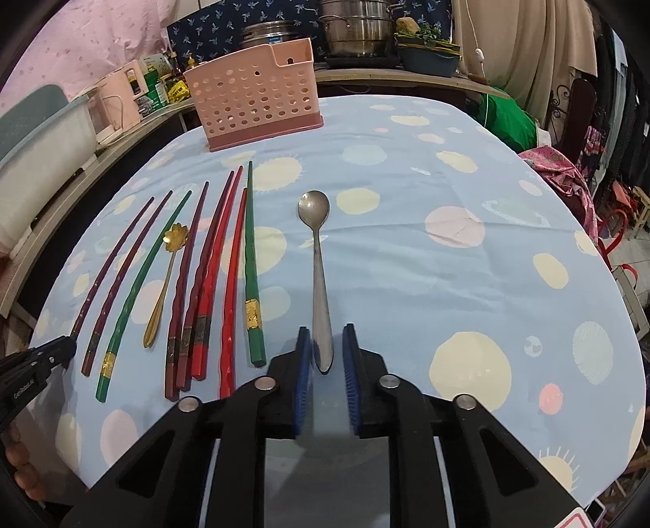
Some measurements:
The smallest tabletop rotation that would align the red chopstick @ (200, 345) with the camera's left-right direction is 89 deg.
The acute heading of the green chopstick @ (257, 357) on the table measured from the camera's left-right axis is 80 deg.
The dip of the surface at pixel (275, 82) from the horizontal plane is 89 deg.
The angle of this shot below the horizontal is 49 deg.
